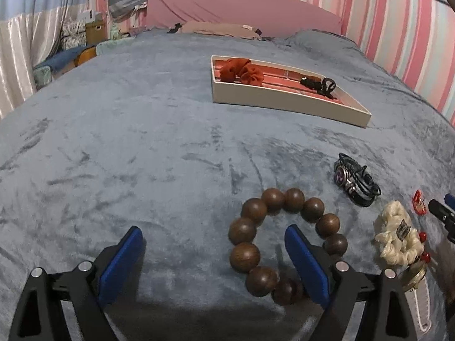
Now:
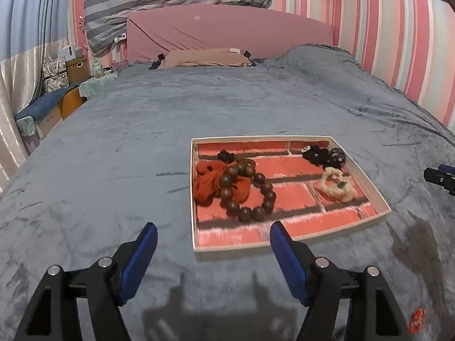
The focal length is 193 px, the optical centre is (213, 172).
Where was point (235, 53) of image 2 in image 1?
[247, 29]
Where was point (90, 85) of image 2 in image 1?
[106, 45]
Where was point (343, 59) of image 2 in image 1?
[347, 46]
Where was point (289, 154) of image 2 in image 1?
[286, 79]
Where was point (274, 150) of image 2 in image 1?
[275, 75]
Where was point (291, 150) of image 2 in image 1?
[289, 77]
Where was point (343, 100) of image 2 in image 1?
[341, 71]
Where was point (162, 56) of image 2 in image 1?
[179, 25]
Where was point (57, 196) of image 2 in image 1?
[91, 83]
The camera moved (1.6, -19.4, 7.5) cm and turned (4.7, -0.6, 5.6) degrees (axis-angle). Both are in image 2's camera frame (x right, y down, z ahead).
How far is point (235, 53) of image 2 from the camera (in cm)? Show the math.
Same point in image 1: (247, 29)
Lens distortion: too large to triangulate
Depth by eye: about 137.1 cm
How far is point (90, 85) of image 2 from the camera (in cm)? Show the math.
Same point in image 1: (106, 45)
Lens distortion: too large to triangulate
Depth by eye: about 132.1 cm
